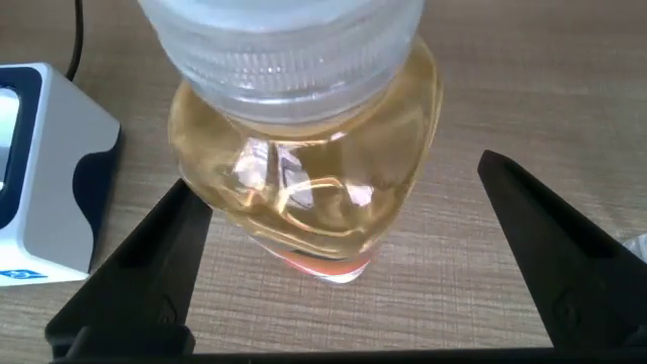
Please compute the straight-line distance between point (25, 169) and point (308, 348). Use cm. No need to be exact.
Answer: It's about 18 centimeters.
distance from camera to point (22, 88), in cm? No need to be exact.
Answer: Roughly 19 centimeters from the viewpoint.
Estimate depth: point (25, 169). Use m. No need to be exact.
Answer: 0.18 meters from the camera.
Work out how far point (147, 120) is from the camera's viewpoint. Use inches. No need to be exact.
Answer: 9 inches, roughly.
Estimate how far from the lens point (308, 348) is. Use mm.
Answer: That's 180 millimeters.
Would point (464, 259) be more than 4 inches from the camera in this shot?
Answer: Yes
